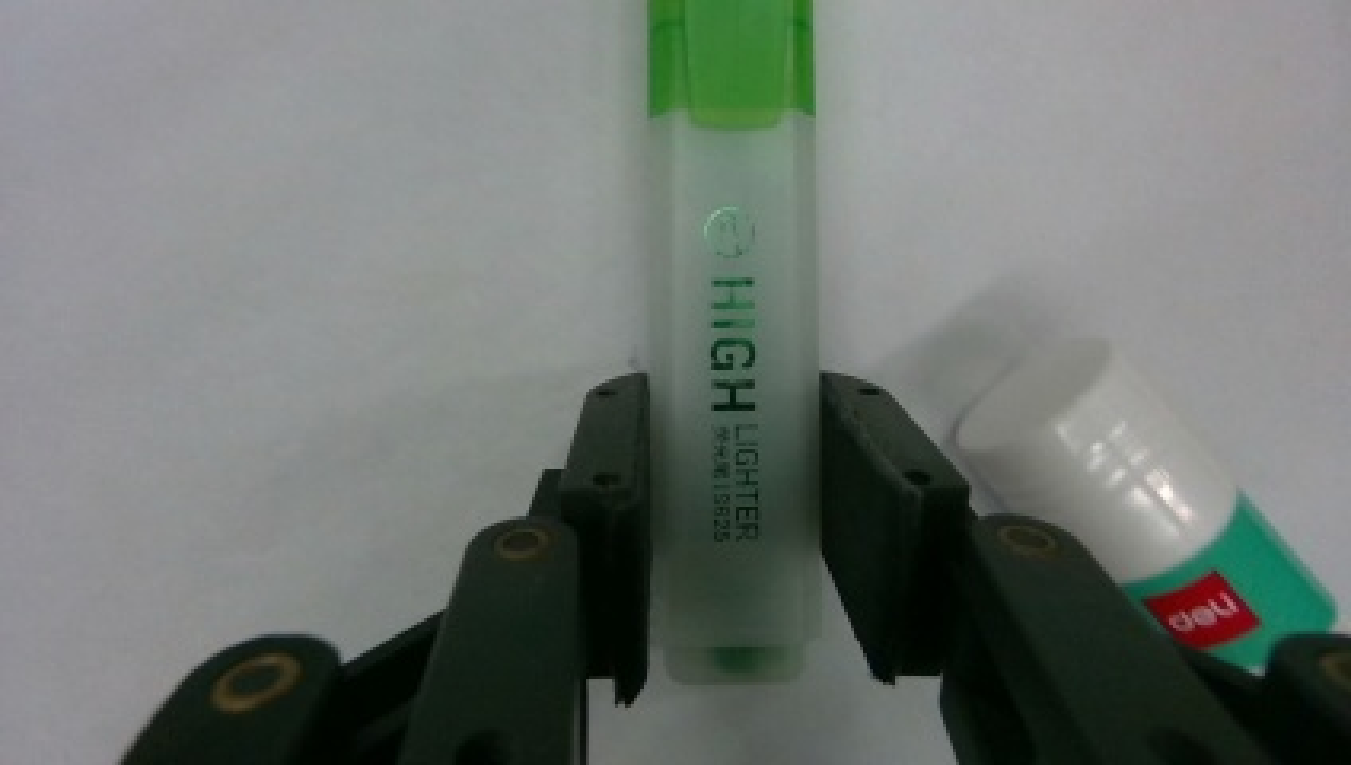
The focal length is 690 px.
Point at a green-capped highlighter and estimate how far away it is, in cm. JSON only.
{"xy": [728, 46], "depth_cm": 8.4}
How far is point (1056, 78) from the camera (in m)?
0.114
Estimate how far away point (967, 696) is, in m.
0.067
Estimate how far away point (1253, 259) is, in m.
0.116
